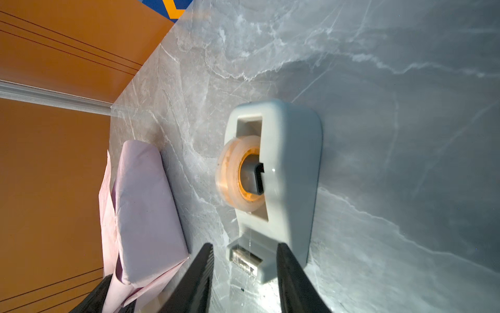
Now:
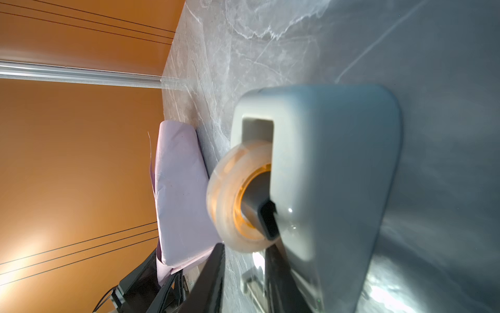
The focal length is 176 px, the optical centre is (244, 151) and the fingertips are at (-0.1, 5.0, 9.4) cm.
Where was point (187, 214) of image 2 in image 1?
[151, 231]
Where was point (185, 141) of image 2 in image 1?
[150, 160]
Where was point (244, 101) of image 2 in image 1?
[239, 108]
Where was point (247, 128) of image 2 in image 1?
[240, 127]
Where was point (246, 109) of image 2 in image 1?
[241, 112]
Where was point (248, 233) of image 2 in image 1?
[246, 195]
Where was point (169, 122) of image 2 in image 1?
[134, 142]
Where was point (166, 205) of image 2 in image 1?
[129, 221]
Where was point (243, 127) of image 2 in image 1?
[237, 126]
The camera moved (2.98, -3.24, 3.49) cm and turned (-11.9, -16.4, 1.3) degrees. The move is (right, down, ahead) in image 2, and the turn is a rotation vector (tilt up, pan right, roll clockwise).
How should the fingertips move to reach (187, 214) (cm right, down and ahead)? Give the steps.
Same point in image 1: (151, 231)
Lens distortion: small
Without the rotation = (151, 231) rotated by (11.9, 16.4, -1.3) degrees = (213, 186)
Disparity in y = 186 - 214 = -28 px
Pixels from centre = 186 - 151 = 35 px
Depth = (focal length * move down - pixels from centre * move ahead) / disparity = (176 * (-3.24) - 35 * 3.49) / (-28) = (-570.24 - 122.15) / (-28) = -692.39 / (-28) = 24.7 cm
Right of the camera ≈ -8.0 cm
Down from the camera ≈ 8.4 cm
Offset = (right, down, depth) - fingertips = (-8.0, 8.4, 24.7) - (-0.1, 5.0, 9.4) = (-7.9, 3.4, 15.3) cm
Between the fingers? no
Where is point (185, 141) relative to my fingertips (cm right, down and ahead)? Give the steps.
Same point in image 1: (150, 160)
Lens distortion: small
Without the rotation = (150, 160) rotated by (11.9, 16.4, -1.3) degrees = (207, 125)
Disparity in x = 207 - 185 = 22 px
Pixels from centre = 207 - 244 = -37 px
Depth = (focal length * move right - pixels from centre * move ahead) / disparity = (176 * 2.98 - (-37) * 3.49) / 22 = (524.48 - (-129.13)) / 22 = 653.61 / 22 = 29.7 cm
Right of the camera ≈ -10.0 cm
Down from the camera ≈ -1.5 cm
Offset = (right, down, depth) - fingertips = (-10.0, -1.5, 29.7) - (-0.1, 5.0, 9.4) = (-9.9, -6.5, 20.3) cm
Between the fingers? no
